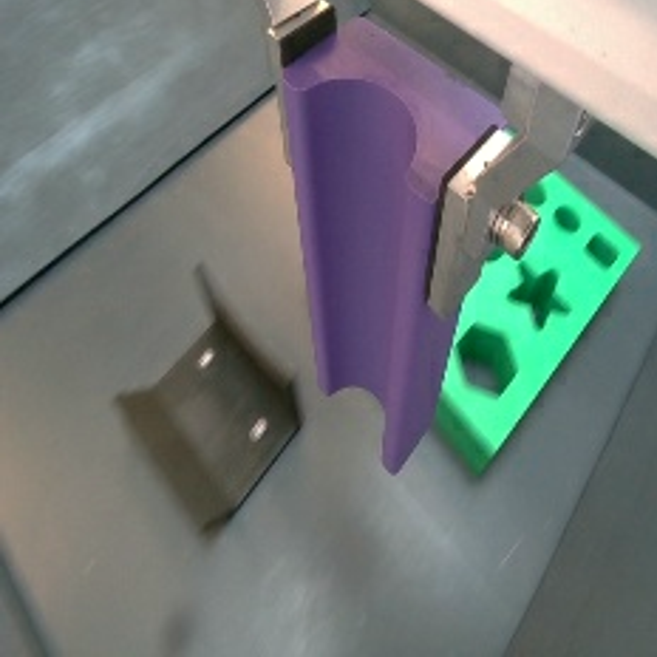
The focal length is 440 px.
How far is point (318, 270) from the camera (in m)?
0.179
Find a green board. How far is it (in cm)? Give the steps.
Position in the image: (519, 321)
Edge pixels: (440, 425), (593, 208)
Apparent size = √((593 - 440)² + (425 - 208)²) = 266 px
Physical size ≈ 23.3 cm
Depth = focal length · physical size / apparent size = 440 · 23.3 / 266 = 38.5 cm
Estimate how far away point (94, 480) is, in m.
0.376
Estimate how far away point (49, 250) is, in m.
0.462
